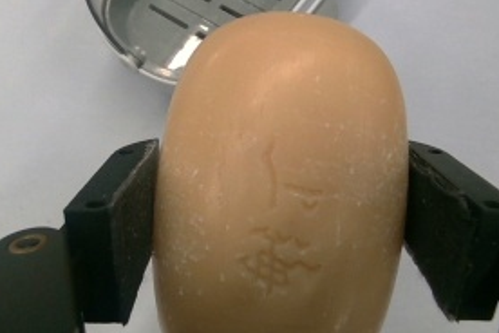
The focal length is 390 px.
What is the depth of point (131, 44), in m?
0.168
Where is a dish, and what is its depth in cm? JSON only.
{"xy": [185, 8], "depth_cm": 17.9}
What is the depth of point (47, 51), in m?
0.212
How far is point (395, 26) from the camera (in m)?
0.214
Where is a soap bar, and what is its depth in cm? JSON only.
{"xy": [279, 205], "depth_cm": 7.7}
